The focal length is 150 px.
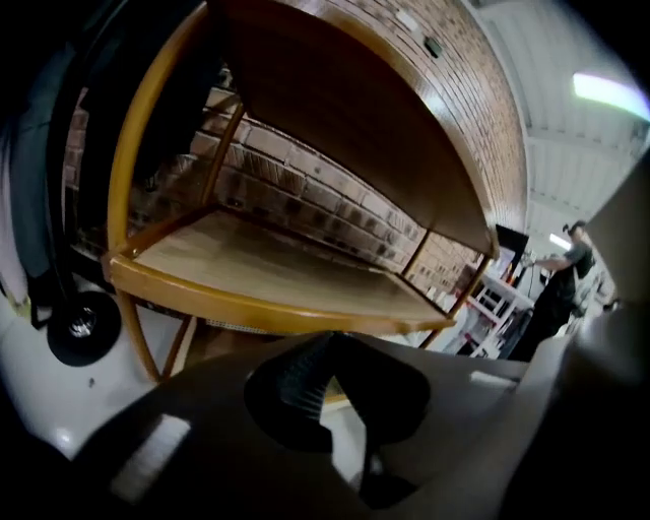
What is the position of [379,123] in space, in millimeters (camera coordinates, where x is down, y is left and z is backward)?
(-145, -55, -128)

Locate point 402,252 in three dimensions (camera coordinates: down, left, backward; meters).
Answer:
(-0.028, -0.317, -0.612)

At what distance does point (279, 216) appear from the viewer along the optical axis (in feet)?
1.274

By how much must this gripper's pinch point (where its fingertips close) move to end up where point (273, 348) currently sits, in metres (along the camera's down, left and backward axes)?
(-0.009, 0.035, 0.042)

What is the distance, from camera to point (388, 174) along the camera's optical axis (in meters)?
0.252

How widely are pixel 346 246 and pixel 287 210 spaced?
0.220 metres

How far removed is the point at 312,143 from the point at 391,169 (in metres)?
0.163

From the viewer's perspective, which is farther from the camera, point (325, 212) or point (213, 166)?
point (325, 212)

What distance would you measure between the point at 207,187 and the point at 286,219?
0.207 meters

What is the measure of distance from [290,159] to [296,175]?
0.040 meters

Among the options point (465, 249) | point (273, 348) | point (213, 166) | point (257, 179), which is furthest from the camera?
point (465, 249)

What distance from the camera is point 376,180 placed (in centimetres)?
31.4

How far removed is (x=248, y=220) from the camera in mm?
356

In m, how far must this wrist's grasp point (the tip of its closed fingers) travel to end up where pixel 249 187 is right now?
0.374

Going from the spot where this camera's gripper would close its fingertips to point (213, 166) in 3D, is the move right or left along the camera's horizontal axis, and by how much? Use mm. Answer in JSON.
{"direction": "left", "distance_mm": 253}

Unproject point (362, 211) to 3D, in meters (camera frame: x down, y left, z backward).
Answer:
(-0.148, -0.107, -0.463)

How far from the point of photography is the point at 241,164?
0.299 m

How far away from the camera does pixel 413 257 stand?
0.646m

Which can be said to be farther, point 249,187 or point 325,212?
point 325,212

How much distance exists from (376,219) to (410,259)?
0.300 metres

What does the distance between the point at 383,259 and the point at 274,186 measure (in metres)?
0.463

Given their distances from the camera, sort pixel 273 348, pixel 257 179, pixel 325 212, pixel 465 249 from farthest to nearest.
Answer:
pixel 465 249 → pixel 325 212 → pixel 257 179 → pixel 273 348

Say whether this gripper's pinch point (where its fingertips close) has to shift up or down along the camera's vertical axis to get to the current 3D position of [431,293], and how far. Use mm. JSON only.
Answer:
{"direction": "down", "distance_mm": 170}

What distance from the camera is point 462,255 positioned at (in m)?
0.856

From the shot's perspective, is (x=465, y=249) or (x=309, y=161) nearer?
(x=309, y=161)

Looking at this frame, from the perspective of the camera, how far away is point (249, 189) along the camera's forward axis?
1.091ft

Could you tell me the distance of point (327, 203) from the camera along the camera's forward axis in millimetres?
416
